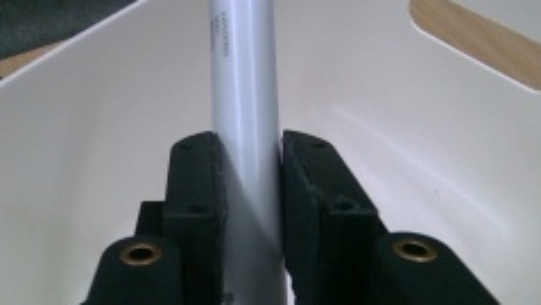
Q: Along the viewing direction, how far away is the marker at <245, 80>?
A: approximately 98 mm
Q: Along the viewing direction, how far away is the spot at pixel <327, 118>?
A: approximately 341 mm
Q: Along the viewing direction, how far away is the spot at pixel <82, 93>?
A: approximately 199 mm
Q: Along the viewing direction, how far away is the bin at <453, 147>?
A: approximately 303 mm
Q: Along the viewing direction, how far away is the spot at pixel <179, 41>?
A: approximately 227 mm
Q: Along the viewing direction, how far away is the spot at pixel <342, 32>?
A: approximately 300 mm
